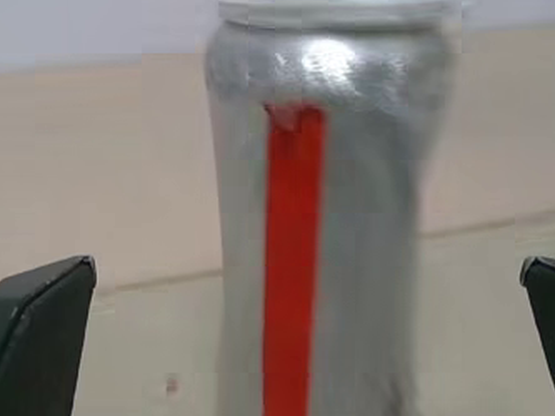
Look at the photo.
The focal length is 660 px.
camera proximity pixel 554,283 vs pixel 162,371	Pixel 554,283.
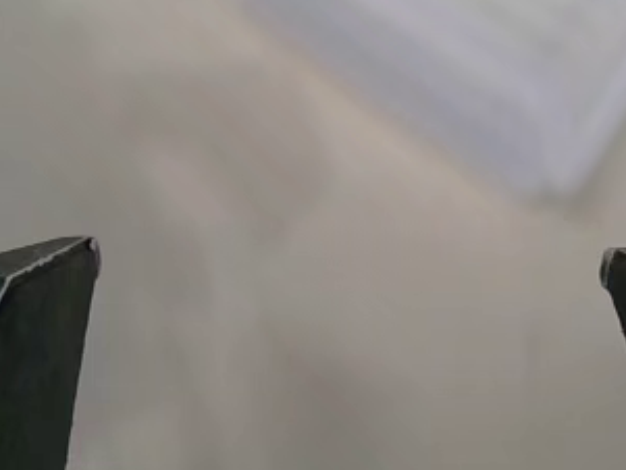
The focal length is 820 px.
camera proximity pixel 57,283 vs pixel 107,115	Pixel 57,283.
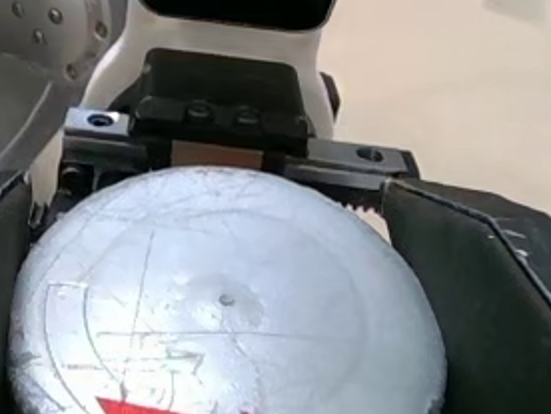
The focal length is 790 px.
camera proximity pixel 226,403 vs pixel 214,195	Pixel 226,403.
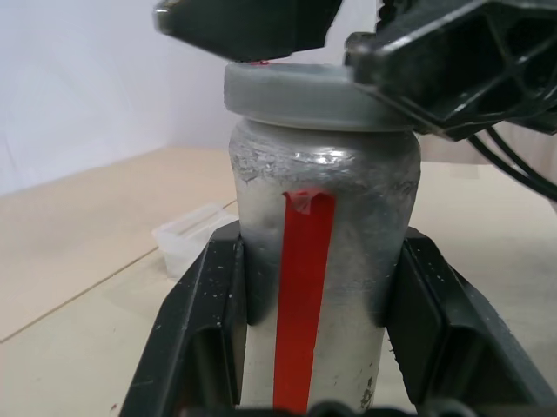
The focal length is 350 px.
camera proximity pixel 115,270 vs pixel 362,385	Pixel 362,385.
